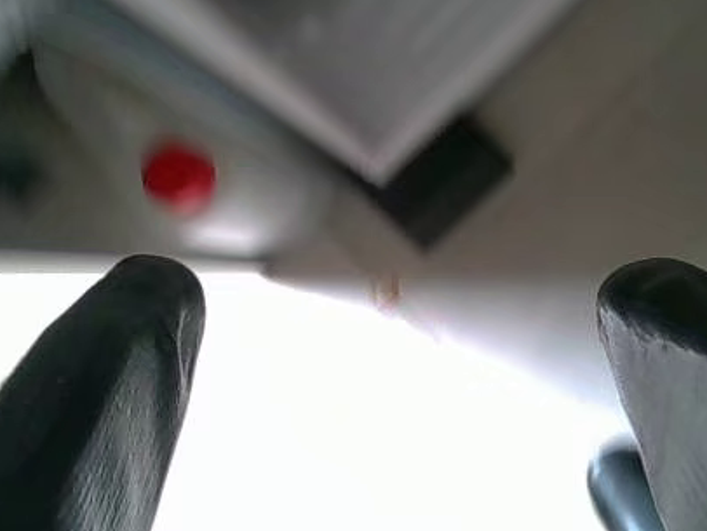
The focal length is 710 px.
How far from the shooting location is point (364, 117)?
0.54m

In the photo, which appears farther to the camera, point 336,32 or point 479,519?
point 479,519

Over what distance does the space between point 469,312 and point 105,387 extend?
595mm

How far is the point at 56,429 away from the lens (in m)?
0.06

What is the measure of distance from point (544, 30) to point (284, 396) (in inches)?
15.97

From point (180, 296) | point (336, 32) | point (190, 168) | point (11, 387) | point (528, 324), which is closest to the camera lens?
point (11, 387)

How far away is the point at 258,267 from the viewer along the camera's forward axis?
59.0 cm

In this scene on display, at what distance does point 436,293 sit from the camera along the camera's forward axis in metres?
0.65

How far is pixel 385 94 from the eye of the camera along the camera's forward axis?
541 millimetres

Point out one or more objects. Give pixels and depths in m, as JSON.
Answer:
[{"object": "red button", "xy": [178, 171], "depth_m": 0.429}]

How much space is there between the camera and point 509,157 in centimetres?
62.4

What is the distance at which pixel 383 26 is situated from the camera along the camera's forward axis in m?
0.54

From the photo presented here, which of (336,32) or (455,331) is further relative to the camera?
(455,331)

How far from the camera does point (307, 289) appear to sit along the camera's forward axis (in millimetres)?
689

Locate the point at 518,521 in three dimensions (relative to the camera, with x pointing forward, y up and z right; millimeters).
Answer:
(626, -227, 146)

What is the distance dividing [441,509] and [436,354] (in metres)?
0.14

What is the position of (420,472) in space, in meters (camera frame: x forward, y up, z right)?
(0.654, -0.192, 0.062)

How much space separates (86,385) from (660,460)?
67 millimetres
